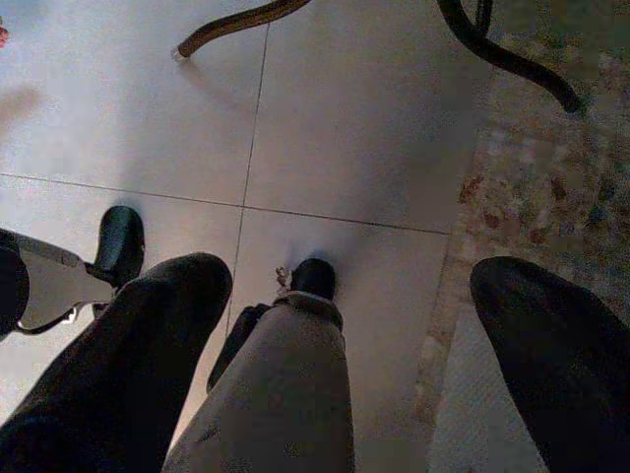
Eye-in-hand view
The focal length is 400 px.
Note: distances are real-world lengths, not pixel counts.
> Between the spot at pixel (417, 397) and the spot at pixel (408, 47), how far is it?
55.5 centimetres.
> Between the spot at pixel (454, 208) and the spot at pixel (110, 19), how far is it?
62.2 centimetres.
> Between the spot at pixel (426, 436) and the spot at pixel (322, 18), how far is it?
68.3 centimetres.
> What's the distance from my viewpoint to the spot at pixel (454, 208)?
63.8 centimetres.
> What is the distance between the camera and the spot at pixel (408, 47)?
62.6 centimetres.
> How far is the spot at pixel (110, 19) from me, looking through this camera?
63.6 centimetres.
